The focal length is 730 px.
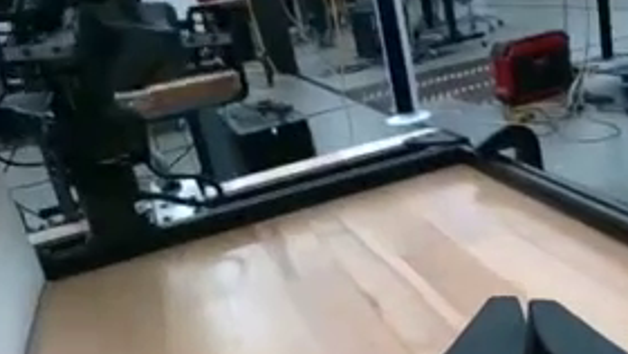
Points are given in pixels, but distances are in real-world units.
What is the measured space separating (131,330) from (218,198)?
9.73 inches

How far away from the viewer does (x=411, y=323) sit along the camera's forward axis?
0.483 meters

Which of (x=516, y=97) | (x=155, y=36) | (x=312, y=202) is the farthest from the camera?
(x=516, y=97)

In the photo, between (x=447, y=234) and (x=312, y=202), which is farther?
(x=312, y=202)

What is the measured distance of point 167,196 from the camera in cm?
78.6

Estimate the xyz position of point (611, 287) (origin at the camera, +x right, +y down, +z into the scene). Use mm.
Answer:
(199, 74, 462)

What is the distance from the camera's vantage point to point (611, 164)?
10.018 ft

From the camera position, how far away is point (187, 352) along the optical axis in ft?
1.722

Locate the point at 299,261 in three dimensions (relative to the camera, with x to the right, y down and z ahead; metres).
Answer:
(-0.010, 0.073, 0.640)

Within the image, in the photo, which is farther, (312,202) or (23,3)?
(312,202)

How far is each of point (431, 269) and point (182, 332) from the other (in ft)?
0.625

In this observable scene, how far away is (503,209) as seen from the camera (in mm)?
648

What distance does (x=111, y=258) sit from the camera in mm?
748

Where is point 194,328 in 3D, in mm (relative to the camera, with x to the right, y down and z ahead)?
(-86, 113, 564)

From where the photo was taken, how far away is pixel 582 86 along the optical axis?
4125mm

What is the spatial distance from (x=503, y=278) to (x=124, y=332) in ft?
0.954

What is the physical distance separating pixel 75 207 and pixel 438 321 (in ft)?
1.453

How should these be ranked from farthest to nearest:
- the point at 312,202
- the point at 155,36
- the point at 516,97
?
the point at 516,97 > the point at 312,202 > the point at 155,36

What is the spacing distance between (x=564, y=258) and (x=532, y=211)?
109 mm

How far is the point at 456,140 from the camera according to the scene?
82.9 centimetres

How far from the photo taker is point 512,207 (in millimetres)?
648

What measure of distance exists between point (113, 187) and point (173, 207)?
0.242 feet
